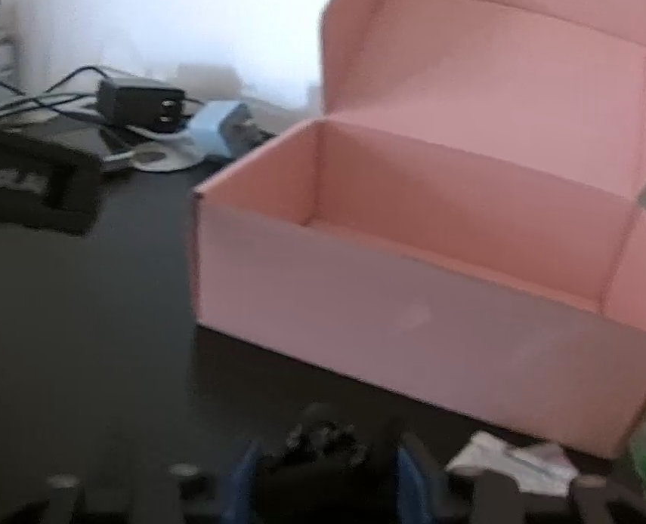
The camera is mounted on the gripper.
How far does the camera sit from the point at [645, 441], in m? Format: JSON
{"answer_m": 0.176}
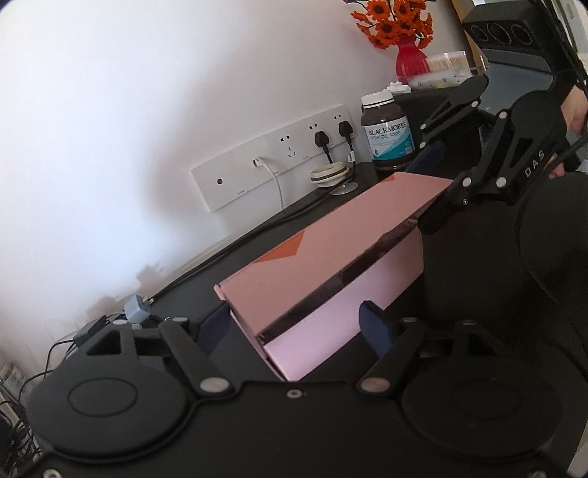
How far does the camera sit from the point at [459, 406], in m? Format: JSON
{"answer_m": 0.045}
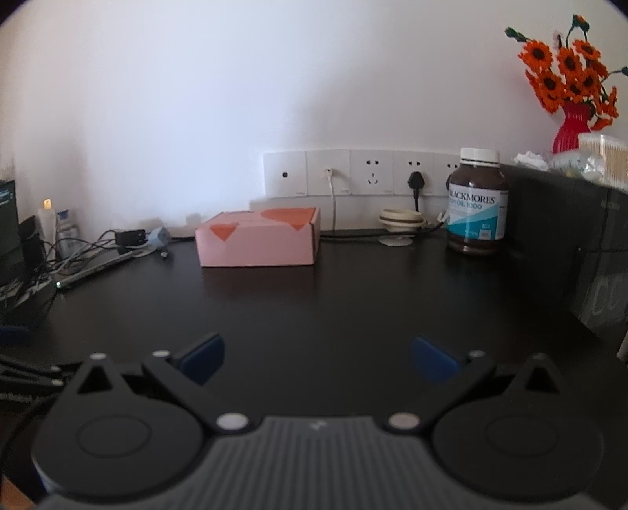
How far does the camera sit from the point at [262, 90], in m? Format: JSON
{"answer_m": 0.487}
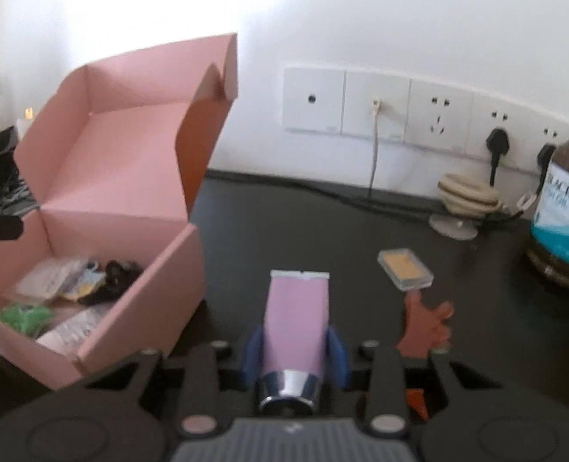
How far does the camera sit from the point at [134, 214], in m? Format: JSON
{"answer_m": 0.203}
